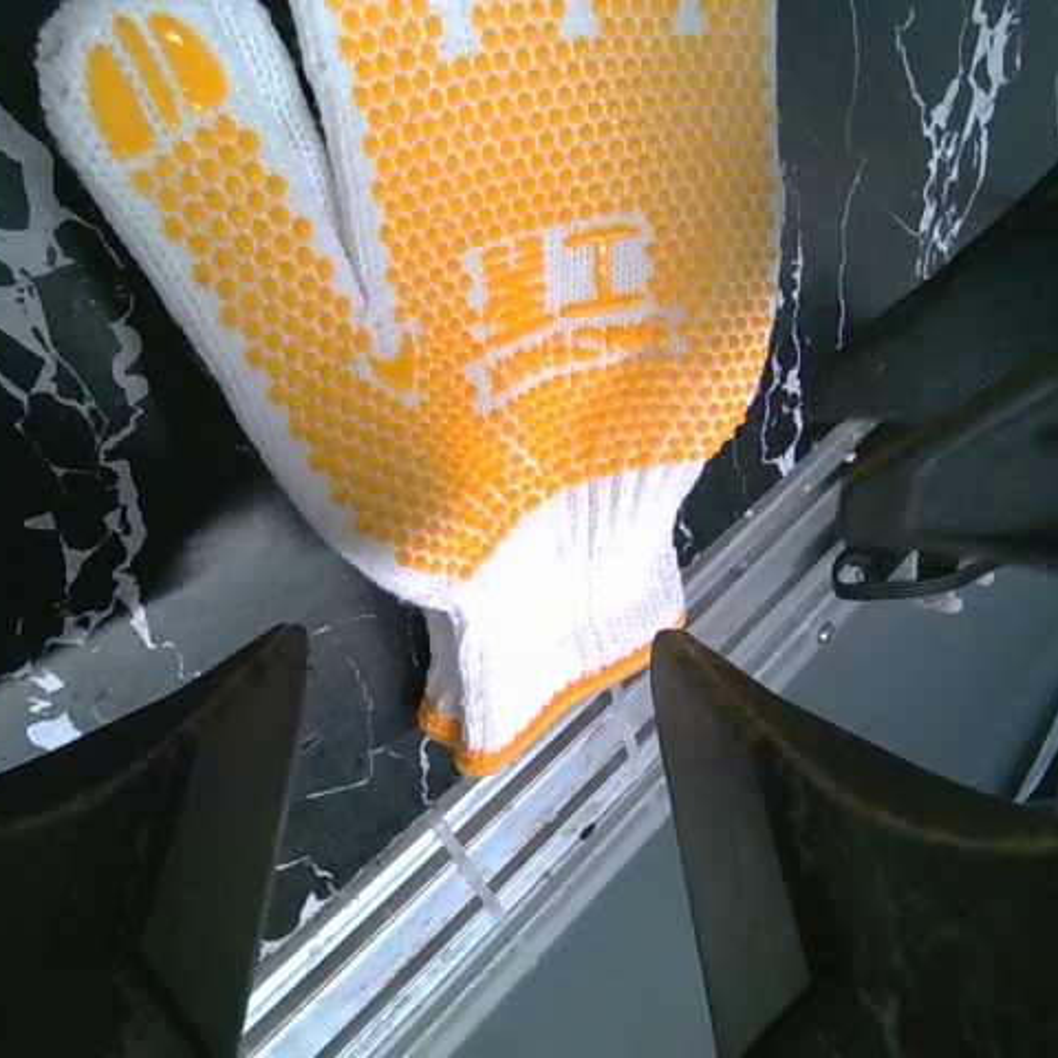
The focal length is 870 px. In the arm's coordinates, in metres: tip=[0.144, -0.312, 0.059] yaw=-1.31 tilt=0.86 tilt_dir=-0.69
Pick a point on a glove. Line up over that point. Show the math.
Glove: pixel (479, 325)
Going straight down, the gripper lands at: (390, 595)
Offset right in the picture ≈ 0.030 m
Offset up in the picture ≈ 0.047 m
Picture right, in the arm's axes = (cos(yaw), sin(yaw)) = (cos(-1.31), sin(-1.31)) = (0.258, -0.966)
Picture up, in the arm's axes = (-sin(yaw), cos(yaw)) = (0.966, 0.258)
Move = offset right × picture right + offset up × picture up = 0.030 × (0.258, -0.966) + 0.047 × (0.966, 0.258) = (0.053, -0.017) m
Target = tip + move = (0.144, -0.312) + (0.053, -0.017) = (0.197, -0.329) m
Length of the move = √(0.053² + (-0.017)²) = 0.056 m
Lined up before moving (within 0.02 m)? 0.056 ≥ 0.02, so no
